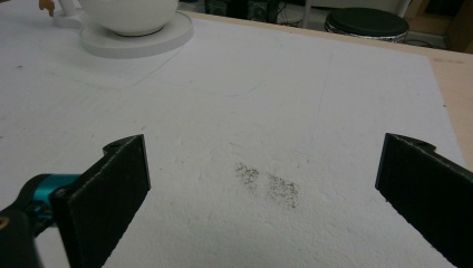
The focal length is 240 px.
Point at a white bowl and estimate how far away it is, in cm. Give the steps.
Pixel: (135, 18)
Opposite edges: (92, 17), (171, 17)
Apparent size = 171 − 92 = 79 px
Real size ≈ 10.2 cm
Depth = focal length × real size / apparent size = 240 × 10.2 / 79 = 31.0 cm
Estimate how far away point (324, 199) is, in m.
0.171
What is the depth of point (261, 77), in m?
0.289
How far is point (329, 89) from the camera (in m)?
0.272
